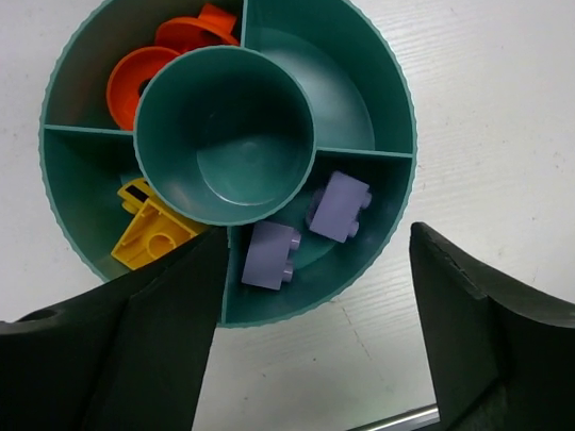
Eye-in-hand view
- Estimate how far the teal bowl at pixel (408, 123) sits to the left or right of the gripper tips.
- The side-to-side move that centers the gripper on the teal bowl at pixel (408, 123) is 1.5 inches right.
- Estimate how far the yellow brick at pixel (151, 241) sits to the left or right of the gripper tips.
- The side-to-side move that centers the gripper on the yellow brick at pixel (151, 241) is 3.0 inches left.
- The yellow brick at pixel (151, 241): how far in front of the fingers, along the direction the hand points?
- In the pointing direction, the distance still to close between the jaws and the yellow brick at pixel (151, 241) is 0.7 inches.
